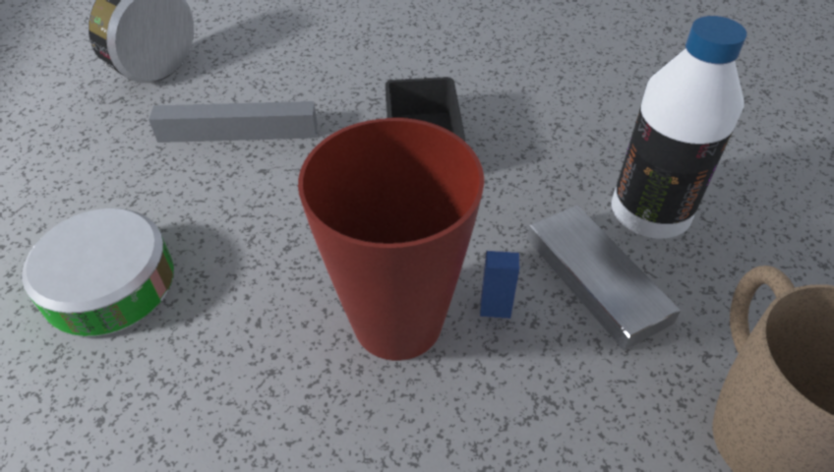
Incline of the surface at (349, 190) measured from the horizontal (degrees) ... 82
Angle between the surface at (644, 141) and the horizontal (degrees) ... 90
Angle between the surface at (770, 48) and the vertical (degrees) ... 90
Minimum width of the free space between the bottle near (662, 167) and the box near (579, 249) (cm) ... 2.8
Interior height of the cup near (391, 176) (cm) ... 11.9
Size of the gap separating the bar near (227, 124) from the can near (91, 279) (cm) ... 10.3
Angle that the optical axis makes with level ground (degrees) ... 49
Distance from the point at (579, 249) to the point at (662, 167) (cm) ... 7.4
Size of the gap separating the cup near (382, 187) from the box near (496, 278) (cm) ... 1.6
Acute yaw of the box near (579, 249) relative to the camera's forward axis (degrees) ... 28
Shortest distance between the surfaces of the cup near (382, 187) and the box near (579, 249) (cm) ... 8.0
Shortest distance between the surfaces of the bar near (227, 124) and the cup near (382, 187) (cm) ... 15.9
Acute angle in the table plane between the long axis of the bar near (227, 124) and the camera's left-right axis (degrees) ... 2
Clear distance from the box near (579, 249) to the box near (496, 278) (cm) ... 4.0
